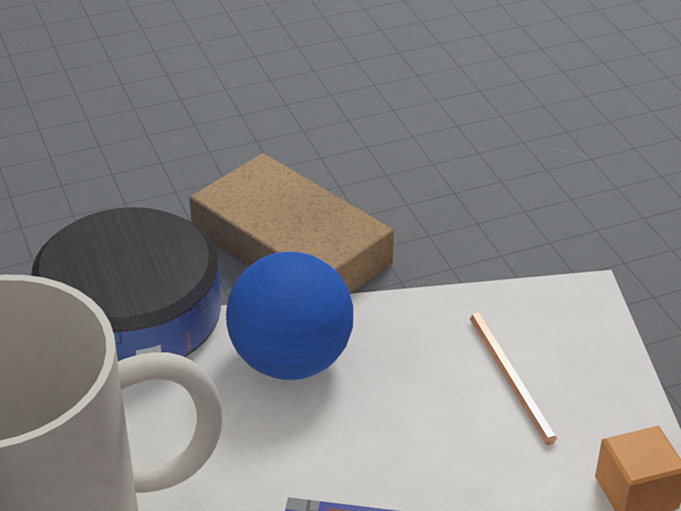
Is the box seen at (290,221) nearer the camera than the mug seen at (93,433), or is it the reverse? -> mug
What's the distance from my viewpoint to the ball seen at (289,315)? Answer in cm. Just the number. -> 59.4
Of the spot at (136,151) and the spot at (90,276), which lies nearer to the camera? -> spot at (90,276)
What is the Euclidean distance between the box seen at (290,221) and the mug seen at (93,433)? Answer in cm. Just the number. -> 21.7
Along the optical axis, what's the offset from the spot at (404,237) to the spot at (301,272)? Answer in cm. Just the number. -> -10.7
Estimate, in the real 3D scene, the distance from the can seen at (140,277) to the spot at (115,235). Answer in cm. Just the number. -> 3.3
